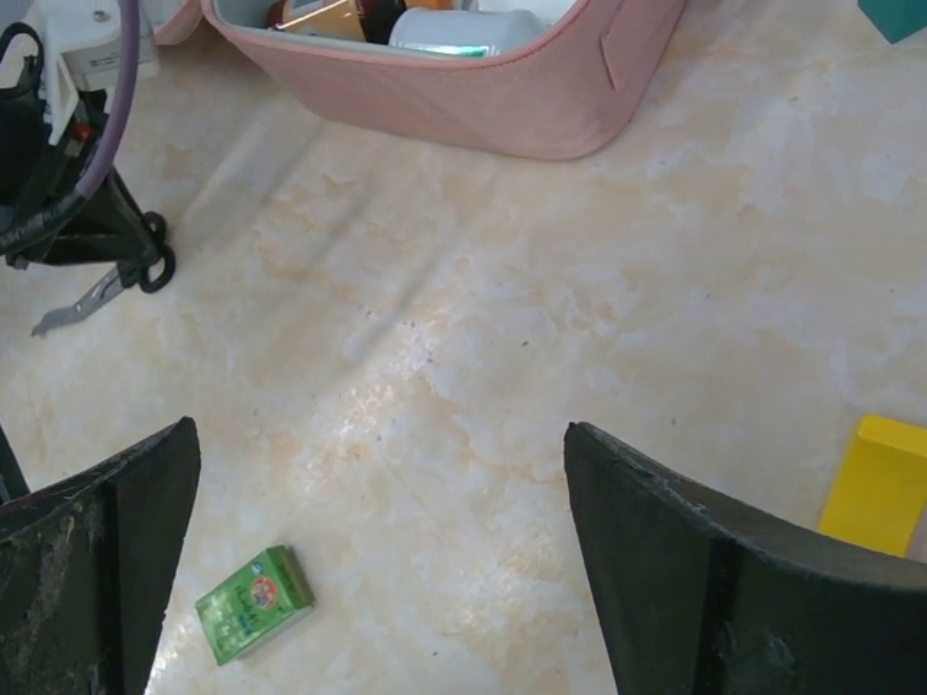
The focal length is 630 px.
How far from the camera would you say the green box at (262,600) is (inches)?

12.2 inches

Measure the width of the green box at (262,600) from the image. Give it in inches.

1.4 inches

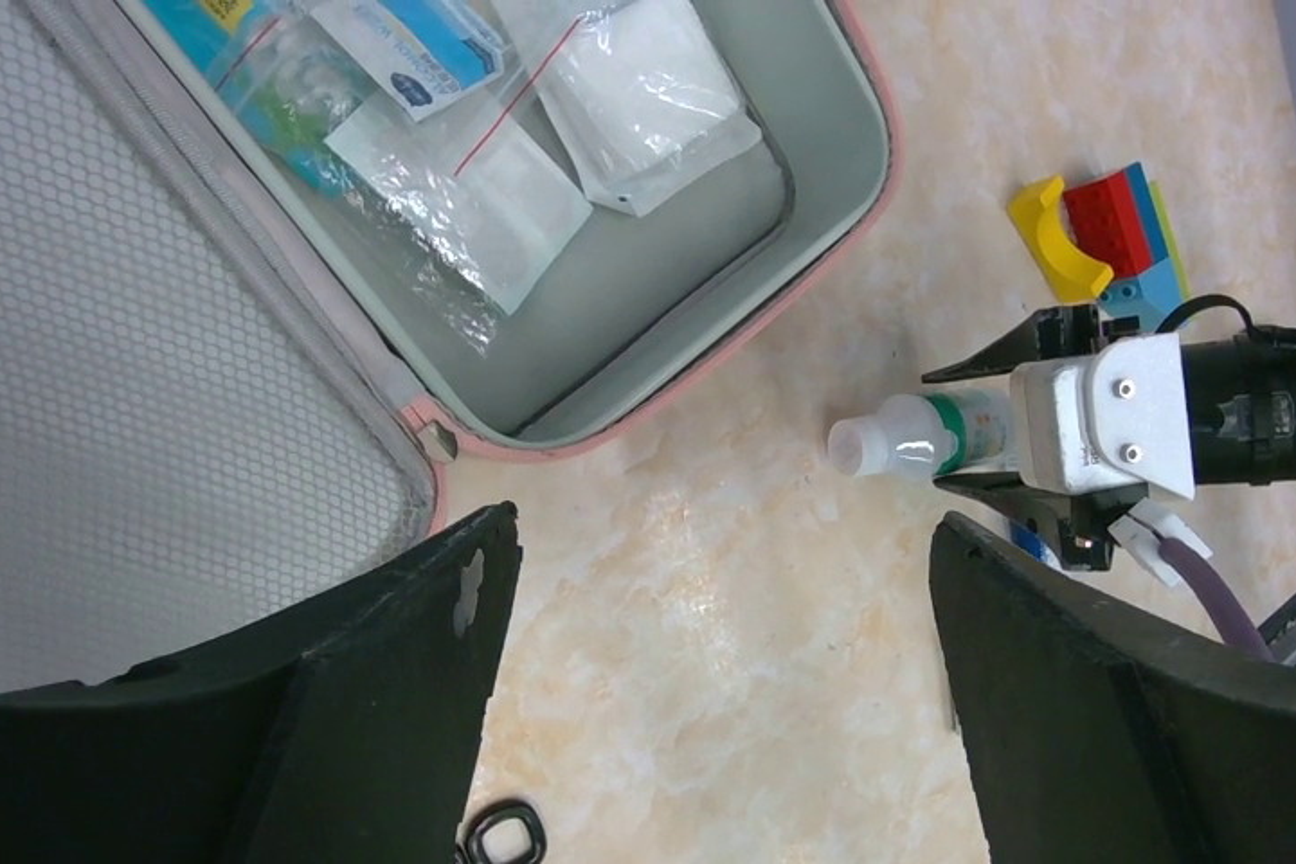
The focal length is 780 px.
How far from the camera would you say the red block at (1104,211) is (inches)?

18.9 inches

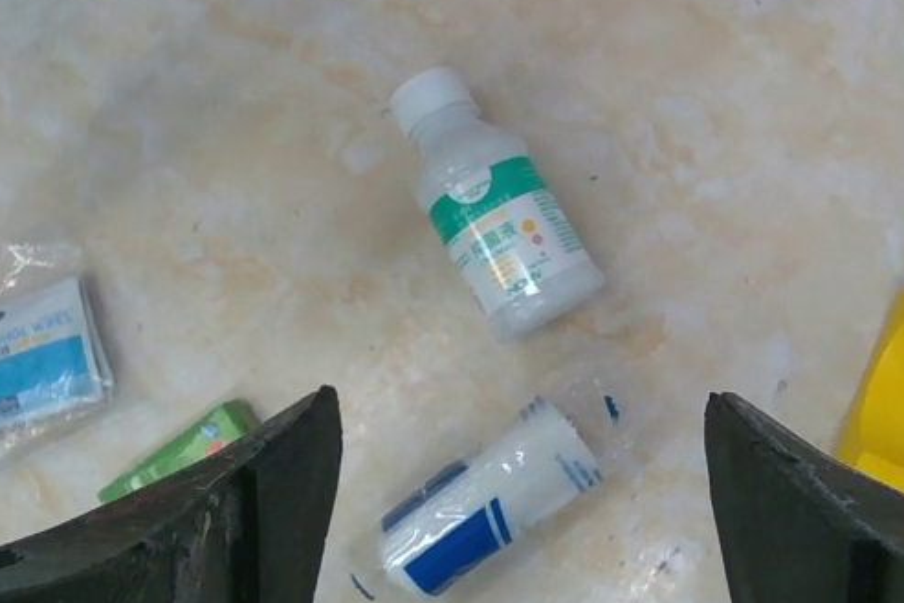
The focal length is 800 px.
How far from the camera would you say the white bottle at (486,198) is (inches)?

10.8 inches

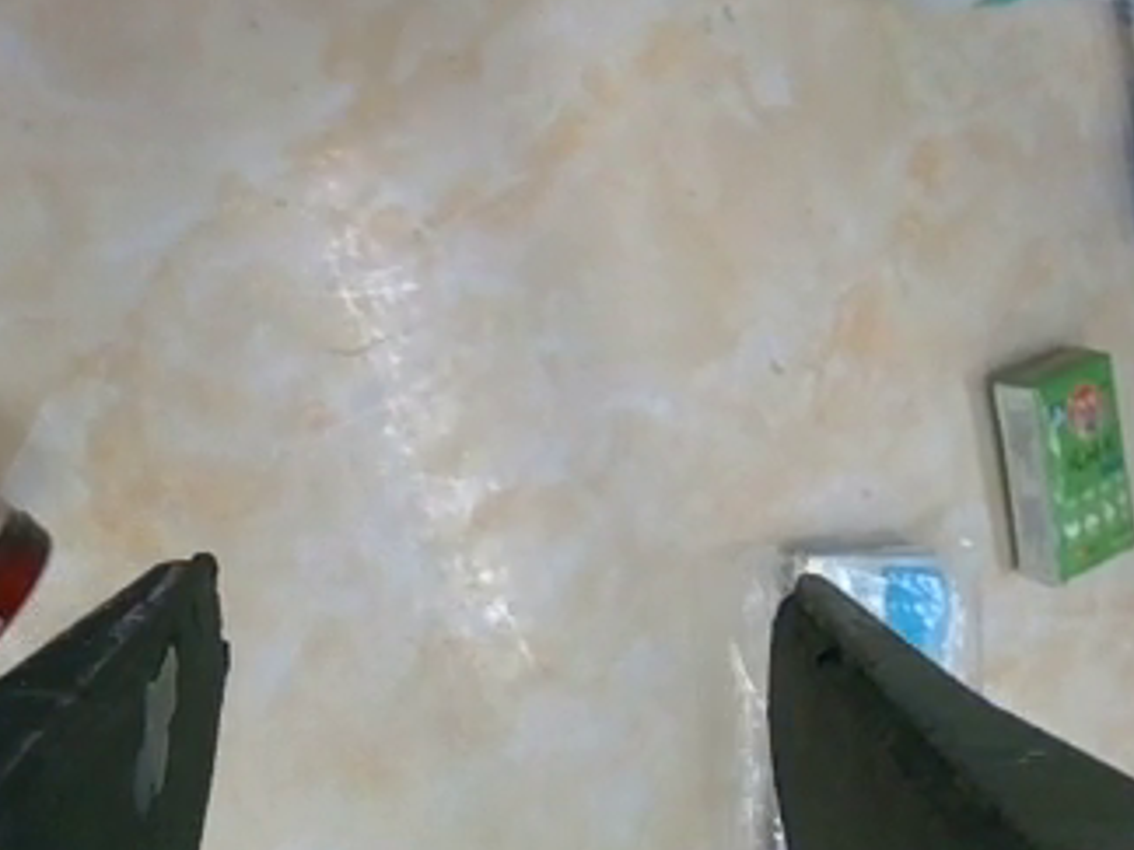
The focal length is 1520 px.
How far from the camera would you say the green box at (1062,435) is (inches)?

16.1 inches

